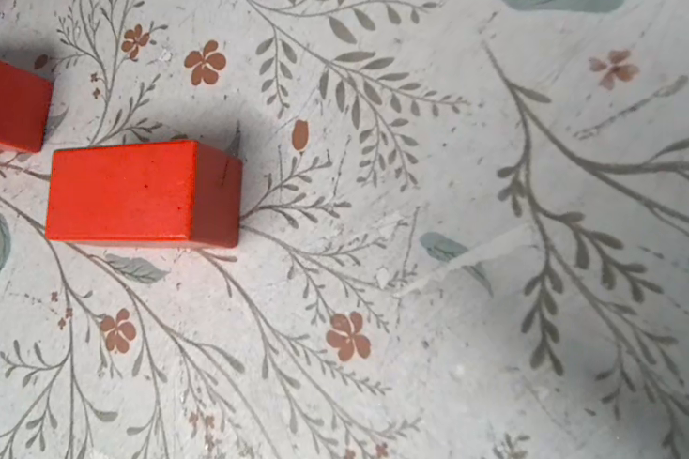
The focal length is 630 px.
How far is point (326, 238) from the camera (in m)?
0.20
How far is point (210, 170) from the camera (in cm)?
19.8
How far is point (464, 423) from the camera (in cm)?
17.2
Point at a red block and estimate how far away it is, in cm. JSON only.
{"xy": [129, 193], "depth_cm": 19.9}
